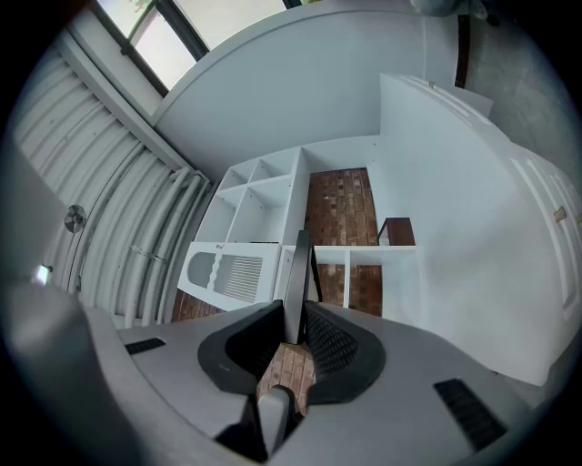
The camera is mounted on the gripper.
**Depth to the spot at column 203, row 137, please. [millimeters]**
1039

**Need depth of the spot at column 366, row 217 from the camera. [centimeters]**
78.3

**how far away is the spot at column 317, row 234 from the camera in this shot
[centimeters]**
84.3

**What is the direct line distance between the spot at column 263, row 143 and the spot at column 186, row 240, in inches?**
48.8

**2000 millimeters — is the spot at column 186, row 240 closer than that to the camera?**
yes

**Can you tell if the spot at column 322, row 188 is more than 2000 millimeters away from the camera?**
no

